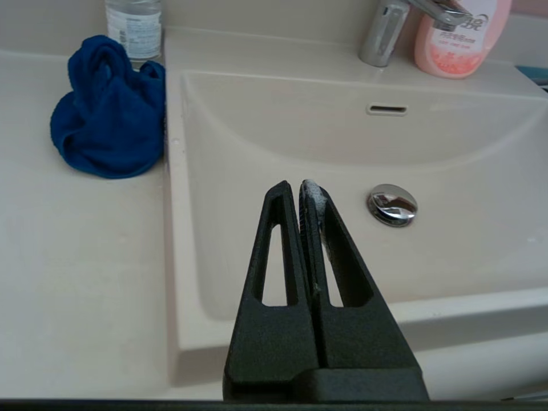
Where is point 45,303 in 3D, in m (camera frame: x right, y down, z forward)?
(-0.174, 0.074, 0.273)

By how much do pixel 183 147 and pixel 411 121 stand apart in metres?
0.360

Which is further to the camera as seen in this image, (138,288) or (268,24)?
(268,24)

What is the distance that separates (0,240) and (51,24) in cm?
32.2

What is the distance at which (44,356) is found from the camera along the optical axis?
0.814ft

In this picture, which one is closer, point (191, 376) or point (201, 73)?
point (191, 376)

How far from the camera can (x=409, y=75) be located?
55.3 centimetres

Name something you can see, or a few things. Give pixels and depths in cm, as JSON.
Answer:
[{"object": "crumpled dark blue towel", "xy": [111, 116], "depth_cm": 35.8}, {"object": "chrome drain plug", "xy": [393, 205], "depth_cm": 50.8}, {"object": "sink basin", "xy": [467, 188], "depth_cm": 55.8}, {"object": "cream counter", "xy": [28, 240], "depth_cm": 30.6}]

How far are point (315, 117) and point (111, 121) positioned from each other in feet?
0.874

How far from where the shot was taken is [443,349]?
1.019ft

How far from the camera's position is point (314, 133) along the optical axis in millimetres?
521

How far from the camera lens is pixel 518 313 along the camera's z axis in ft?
0.991

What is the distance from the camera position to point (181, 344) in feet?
0.718

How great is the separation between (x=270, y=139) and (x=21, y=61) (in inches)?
13.72

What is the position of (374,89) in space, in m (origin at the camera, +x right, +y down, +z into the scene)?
(0.136, -0.159, 0.514)

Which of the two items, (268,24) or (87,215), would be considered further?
(268,24)

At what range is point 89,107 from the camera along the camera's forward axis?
0.363m

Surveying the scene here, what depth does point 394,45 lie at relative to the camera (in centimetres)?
53.9
